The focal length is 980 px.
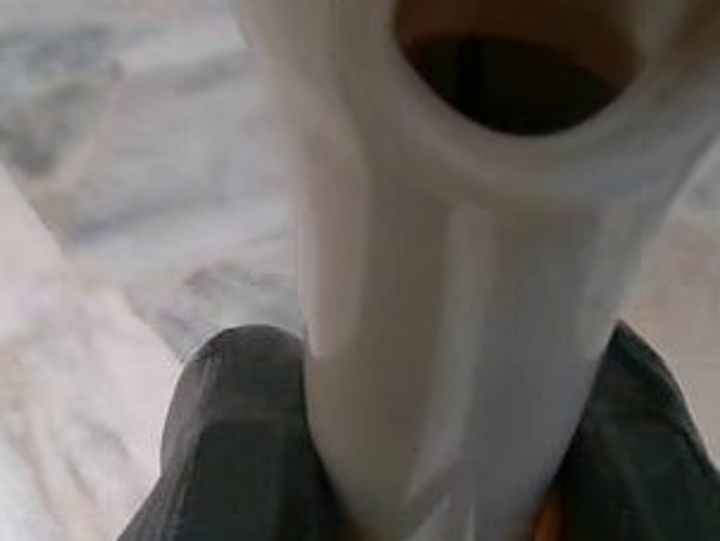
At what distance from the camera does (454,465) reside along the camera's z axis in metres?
0.066

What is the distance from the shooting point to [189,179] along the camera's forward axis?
108.6cm

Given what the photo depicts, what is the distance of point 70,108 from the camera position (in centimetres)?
114.1

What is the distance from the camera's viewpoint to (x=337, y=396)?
67 millimetres

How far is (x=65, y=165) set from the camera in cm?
109.0

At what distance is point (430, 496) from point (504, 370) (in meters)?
0.012

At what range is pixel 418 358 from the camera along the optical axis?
2.43 inches

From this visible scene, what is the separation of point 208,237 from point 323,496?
98.3 cm

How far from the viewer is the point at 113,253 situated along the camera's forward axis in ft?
3.350

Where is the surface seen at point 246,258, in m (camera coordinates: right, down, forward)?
(-0.119, -0.012, 1.024)

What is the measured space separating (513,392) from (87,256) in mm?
999

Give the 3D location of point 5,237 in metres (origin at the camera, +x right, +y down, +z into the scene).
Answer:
(-0.374, -0.035, 1.027)

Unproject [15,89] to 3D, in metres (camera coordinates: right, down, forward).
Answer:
(-0.407, -0.213, 1.156)

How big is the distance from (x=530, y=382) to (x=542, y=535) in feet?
0.058

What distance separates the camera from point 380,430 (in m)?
0.066

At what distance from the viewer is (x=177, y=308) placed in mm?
984
